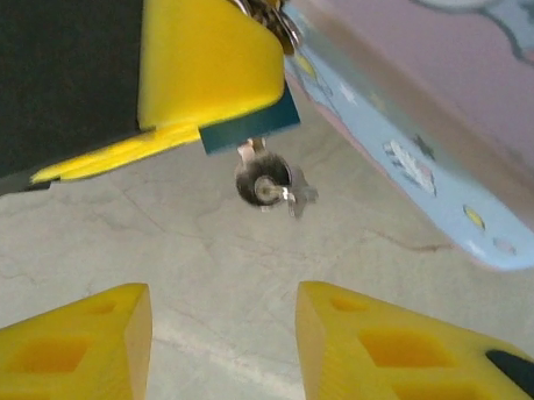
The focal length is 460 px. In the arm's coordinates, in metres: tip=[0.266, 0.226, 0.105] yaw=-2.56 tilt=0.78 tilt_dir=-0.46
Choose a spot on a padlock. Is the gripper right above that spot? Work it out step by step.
Padlock: pixel (263, 181)
Going straight down, the gripper lands at: (330, 266)
Offset right in the image: about 0.001 m
Offset up in the image: about 0.027 m
Image right, in the arm's axes = (cos(yaw), sin(yaw)) = (cos(-2.56), sin(-2.56)) = (-0.836, -0.549)
Image up, in the arm's axes = (-sin(yaw), cos(yaw)) = (0.549, -0.836)
Move = offset right * image right + offset up * image up = 0.001 * (-0.836, -0.549) + 0.027 * (0.549, -0.836) = (0.014, -0.023) m
Goal = tip + move = (0.266, 0.226) + (0.014, -0.023) = (0.280, 0.203) m
Distance to move = sqrt(0.014^2 + (-0.023)^2) = 0.027 m
Lined up (within 0.02 m)? 0.027 >= 0.02, so no
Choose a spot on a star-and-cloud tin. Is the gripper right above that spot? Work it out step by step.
Star-and-cloud tin: pixel (406, 5)
Going straight down, the gripper lands at: (330, 266)
Offset right in the image: about 0.040 m
Offset up in the image: about 0.053 m
Image right, in the arm's axes = (cos(yaw), sin(yaw)) = (cos(-2.56), sin(-2.56)) = (-0.836, -0.549)
Image up, in the arm's axes = (-sin(yaw), cos(yaw)) = (0.549, -0.836)
Move = offset right * image right + offset up * image up = 0.040 * (-0.836, -0.549) + 0.053 * (0.549, -0.836) = (-0.004, -0.066) m
Goal = tip + move = (0.266, 0.226) + (-0.004, -0.066) = (0.262, 0.160) m
Distance to move = sqrt((-0.004)^2 + (-0.066)^2) = 0.066 m
Lined up (within 0.02 m)? 0.066 >= 0.02, so no
